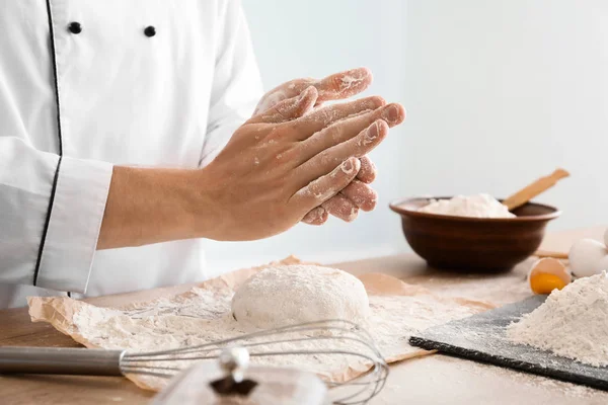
Do you think the pile of flour near (468, 207) or the ball of dough near (299, 297) is closer to the camera? The ball of dough.
If I'm looking through this camera, how far away is the brown ceramic bowl? Use inches. 45.3 inches.
Distance of the spot at (107, 214) from the lens? Use inches. 37.4 inches.
Which one is closer to the lens, the sleeve cuff or the wooden scoop, in this image? The sleeve cuff.
At what distance from the camera does the spot at (149, 258) appear? Use inches. 44.9 inches.
